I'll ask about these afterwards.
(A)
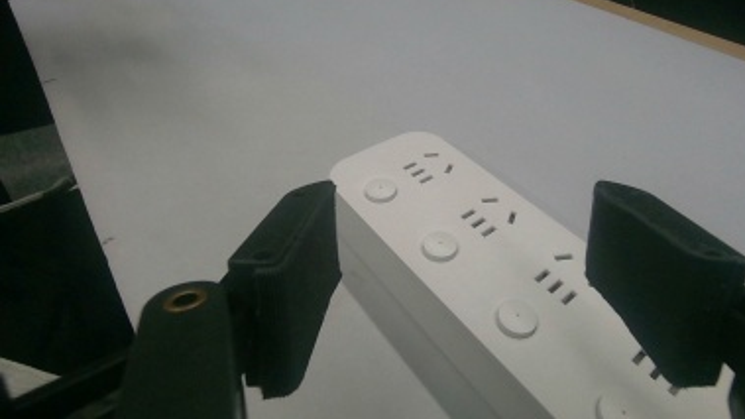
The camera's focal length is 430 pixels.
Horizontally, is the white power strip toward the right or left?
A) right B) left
A) right
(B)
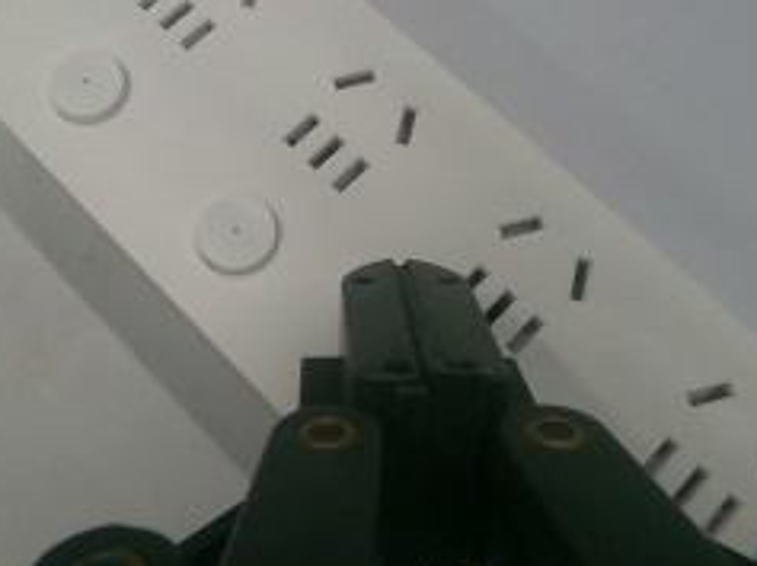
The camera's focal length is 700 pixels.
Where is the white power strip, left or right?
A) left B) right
A) left
